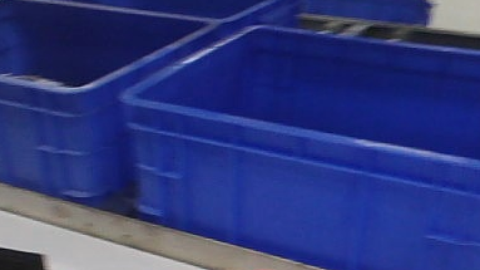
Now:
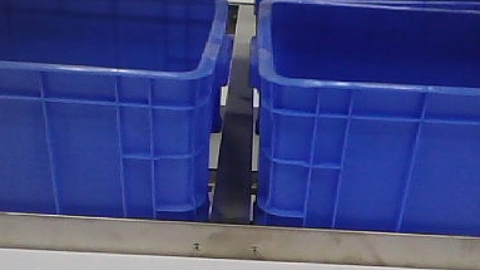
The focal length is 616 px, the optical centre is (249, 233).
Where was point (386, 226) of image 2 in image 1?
out of view
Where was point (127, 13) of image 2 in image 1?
[453, 73]
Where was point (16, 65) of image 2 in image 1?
[345, 141]
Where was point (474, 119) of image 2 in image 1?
out of view
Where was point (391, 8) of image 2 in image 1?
out of view
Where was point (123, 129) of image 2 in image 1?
[432, 211]
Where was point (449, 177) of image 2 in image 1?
out of view
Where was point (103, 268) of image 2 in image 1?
out of view
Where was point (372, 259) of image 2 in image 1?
out of view
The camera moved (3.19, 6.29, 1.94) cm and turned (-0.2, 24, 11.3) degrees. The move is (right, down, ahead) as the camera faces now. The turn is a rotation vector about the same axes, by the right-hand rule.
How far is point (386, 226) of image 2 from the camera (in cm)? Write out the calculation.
In image 1: out of view, so can't triangulate
Depth ≈ 60.9 cm
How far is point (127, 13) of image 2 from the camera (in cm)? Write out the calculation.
In image 1: (453, 73)
Lens distortion: small
Corrected for the turn = (453, 73) rotated by (0.2, -24, -11.3) degrees = (155, 66)
Disparity in y = 66 - 13 = 53 px
Pixels from centre = 66 - 233 = -167 px
Depth = (focal length · move down - pixels from centre · move ahead) / disparity = (616 · 6.29 - (-167) · 1.94) / 53 = (3874.64 - (-323.98)) / 53 = 4198.62 / 53 = 79.2 cm
